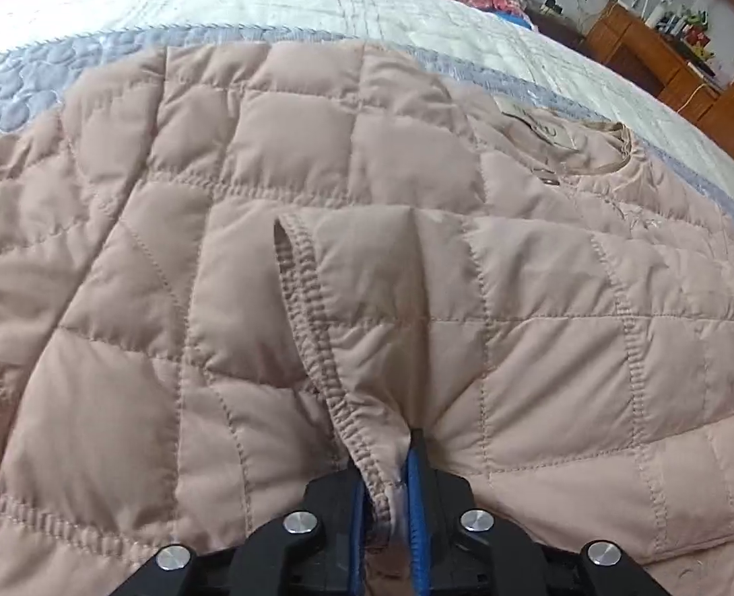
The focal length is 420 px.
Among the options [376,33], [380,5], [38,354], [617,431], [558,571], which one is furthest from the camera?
[380,5]

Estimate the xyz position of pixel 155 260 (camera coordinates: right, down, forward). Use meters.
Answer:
(-0.064, -0.012, 0.114)

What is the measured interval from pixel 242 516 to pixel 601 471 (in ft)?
0.363

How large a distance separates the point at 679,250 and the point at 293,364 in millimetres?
226

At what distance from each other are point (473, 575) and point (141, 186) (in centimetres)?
14.8

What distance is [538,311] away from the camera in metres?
0.131

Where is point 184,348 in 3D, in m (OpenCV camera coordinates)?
(-0.049, 0.013, 0.103)

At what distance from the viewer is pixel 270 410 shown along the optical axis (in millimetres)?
103

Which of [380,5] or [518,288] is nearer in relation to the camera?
[518,288]

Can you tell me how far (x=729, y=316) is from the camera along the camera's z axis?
6.66 inches

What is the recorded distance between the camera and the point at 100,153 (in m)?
0.129

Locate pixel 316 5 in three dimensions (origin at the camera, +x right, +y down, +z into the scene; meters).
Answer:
(-0.042, -0.234, 0.268)

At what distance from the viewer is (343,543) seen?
7.2cm

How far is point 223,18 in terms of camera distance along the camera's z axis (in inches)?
8.16

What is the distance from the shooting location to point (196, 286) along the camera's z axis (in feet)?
0.371

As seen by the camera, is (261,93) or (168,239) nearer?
(168,239)

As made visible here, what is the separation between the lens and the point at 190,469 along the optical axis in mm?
89

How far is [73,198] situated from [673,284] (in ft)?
0.834

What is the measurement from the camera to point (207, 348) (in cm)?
10.5

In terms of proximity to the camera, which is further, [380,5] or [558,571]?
[380,5]

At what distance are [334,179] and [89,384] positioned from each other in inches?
4.13

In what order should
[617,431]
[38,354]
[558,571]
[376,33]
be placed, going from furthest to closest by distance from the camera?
[376,33]
[617,431]
[38,354]
[558,571]
